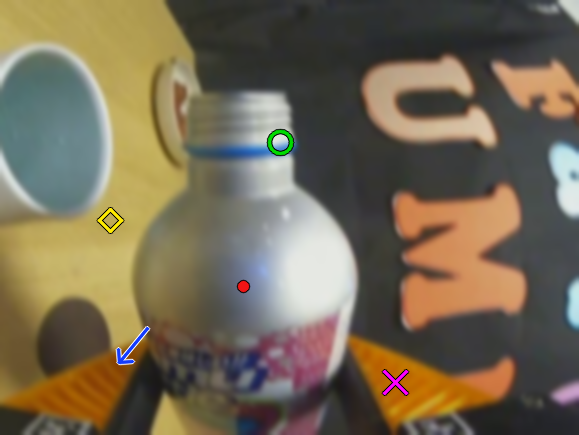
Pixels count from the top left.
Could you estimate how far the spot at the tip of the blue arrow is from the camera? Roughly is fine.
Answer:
around 5 inches
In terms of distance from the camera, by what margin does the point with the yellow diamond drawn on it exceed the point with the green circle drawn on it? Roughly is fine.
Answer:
around 10 inches
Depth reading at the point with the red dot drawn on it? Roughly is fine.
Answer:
around 4 inches
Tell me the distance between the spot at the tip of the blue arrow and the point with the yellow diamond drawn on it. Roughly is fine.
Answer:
around 10 inches
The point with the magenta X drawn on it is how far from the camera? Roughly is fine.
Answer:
around 4 inches
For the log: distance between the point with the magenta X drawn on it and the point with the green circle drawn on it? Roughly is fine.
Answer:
around 3 inches
